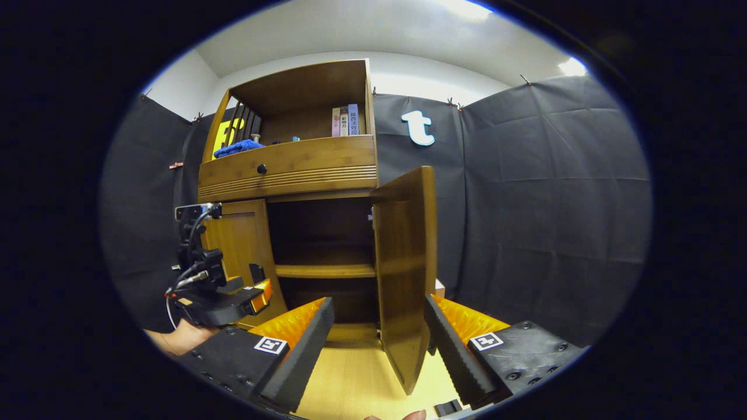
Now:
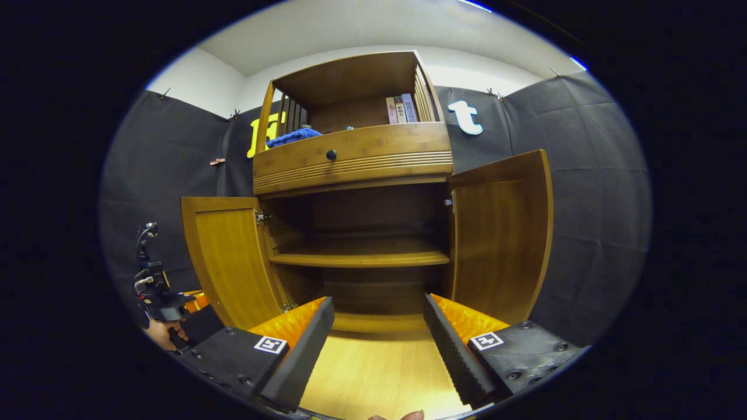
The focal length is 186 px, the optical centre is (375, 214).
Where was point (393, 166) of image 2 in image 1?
[316, 181]
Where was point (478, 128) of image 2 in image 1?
[430, 139]
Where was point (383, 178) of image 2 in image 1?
[307, 192]
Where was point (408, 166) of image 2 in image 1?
[331, 181]
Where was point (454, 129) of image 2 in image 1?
[404, 140]
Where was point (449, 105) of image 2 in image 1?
[403, 115]
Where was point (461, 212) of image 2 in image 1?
[379, 227]
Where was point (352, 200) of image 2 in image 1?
[294, 210]
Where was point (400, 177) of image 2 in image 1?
[323, 191]
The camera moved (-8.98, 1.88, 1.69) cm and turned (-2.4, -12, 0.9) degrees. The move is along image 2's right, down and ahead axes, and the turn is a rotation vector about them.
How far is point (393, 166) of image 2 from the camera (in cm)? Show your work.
Match in image 1: (316, 181)
Lens distortion: too large to triangulate
Depth by eye ~ 40.9 cm
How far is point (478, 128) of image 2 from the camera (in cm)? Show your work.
Match in image 1: (430, 139)
Lens distortion: too large to triangulate
Depth by eye ~ 86.0 cm
